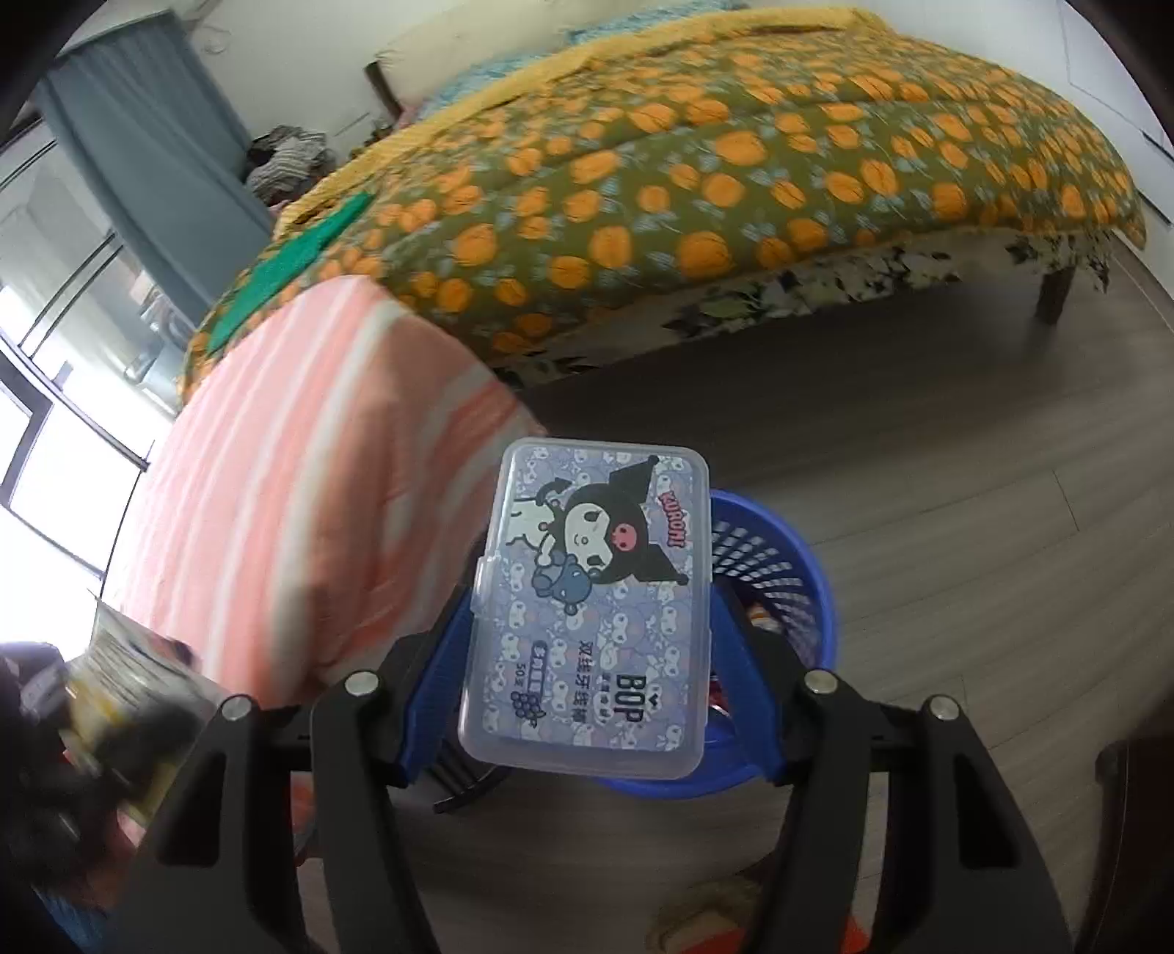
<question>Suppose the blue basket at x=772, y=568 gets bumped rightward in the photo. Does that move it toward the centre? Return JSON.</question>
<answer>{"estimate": "no"}</answer>
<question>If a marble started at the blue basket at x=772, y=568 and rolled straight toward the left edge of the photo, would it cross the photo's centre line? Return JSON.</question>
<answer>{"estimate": "yes"}</answer>
